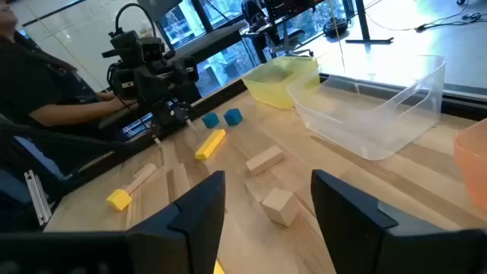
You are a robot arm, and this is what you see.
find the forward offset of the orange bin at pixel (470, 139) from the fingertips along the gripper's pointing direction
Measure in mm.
101 mm
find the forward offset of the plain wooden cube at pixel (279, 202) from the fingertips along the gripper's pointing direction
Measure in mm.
151 mm
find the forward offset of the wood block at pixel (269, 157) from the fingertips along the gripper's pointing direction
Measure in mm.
274 mm
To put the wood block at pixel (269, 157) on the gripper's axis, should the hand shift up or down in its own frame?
Down
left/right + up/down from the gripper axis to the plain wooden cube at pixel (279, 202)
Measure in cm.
Right 2.7 cm / down 12.0 cm
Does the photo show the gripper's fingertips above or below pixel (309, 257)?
Above
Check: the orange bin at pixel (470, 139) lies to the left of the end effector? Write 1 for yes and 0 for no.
0
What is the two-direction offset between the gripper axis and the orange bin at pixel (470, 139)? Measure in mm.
Right 182 mm / down 20 mm
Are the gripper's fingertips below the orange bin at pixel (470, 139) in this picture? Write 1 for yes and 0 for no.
1
